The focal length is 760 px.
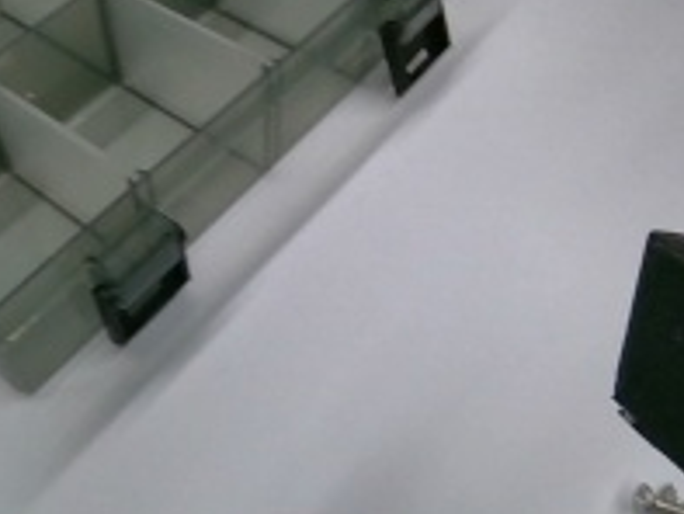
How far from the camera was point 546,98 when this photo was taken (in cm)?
25.1

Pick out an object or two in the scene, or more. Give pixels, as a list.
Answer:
- smoky clear compartment box (57, 102)

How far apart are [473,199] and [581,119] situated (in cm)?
4.8

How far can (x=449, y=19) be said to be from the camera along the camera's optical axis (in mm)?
271

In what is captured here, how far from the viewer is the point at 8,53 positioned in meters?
0.193

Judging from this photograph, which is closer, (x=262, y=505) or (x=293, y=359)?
(x=262, y=505)

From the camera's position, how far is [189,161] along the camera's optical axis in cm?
18.0

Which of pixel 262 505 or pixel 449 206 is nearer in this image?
pixel 262 505

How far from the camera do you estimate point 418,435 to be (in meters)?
0.185

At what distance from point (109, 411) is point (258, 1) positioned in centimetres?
14.5

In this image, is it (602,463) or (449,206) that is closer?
(602,463)

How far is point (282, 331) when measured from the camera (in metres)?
0.196

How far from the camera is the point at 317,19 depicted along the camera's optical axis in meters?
0.240

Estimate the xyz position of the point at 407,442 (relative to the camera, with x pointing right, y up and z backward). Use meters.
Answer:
(0.015, -0.044, -0.183)

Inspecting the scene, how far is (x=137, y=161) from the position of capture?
22.3 centimetres

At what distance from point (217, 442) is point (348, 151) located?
0.099 metres

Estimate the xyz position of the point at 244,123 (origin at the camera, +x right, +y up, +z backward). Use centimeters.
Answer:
(-2.5, 3.5, -19.4)

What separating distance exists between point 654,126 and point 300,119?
0.108 metres
